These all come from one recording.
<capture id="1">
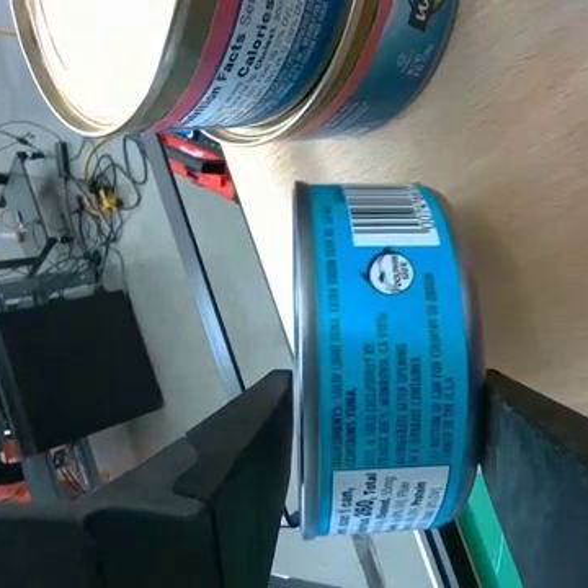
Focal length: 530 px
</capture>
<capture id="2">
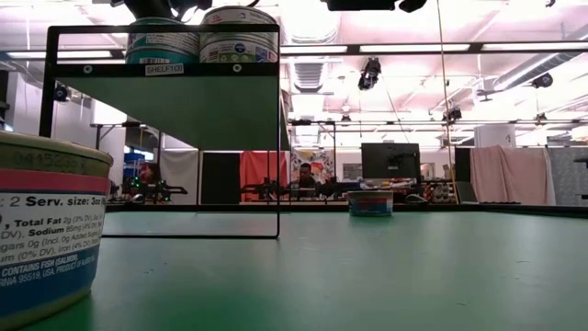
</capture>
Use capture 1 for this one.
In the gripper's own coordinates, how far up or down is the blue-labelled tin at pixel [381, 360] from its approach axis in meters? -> Up: 0.014 m
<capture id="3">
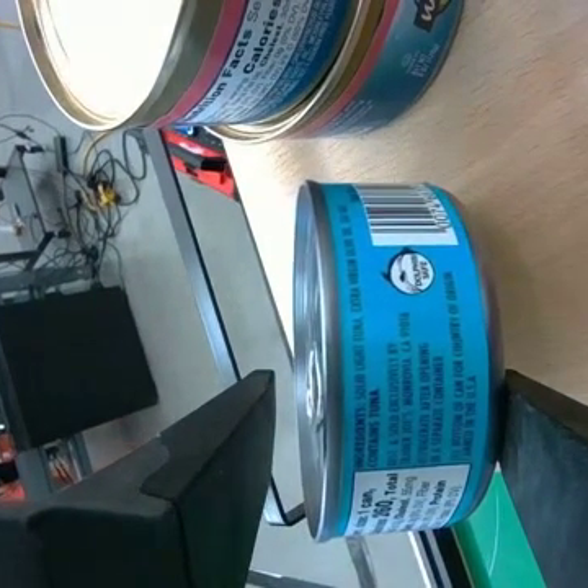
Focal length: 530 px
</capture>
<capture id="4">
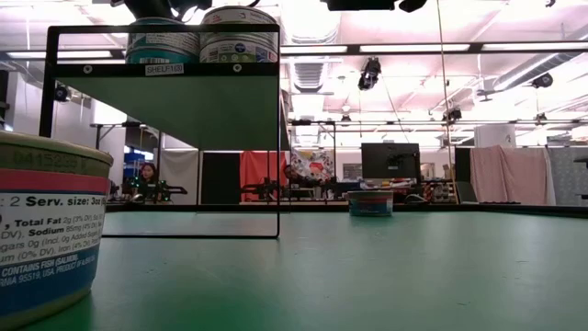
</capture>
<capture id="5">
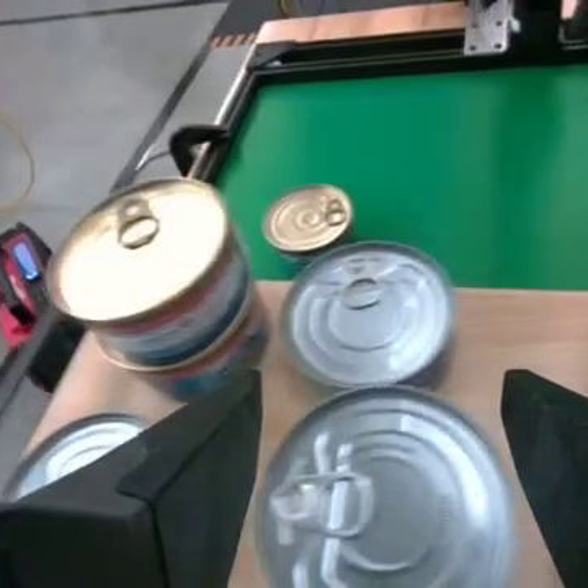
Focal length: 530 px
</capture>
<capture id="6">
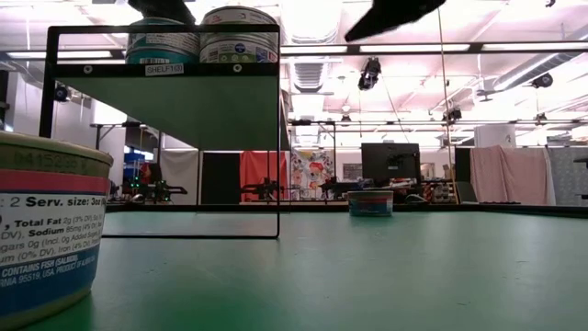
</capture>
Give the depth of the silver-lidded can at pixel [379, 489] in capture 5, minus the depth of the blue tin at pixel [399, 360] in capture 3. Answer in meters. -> 0.079 m
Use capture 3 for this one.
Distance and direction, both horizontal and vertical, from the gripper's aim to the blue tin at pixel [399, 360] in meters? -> Right: 0.001 m, then up: 0.013 m
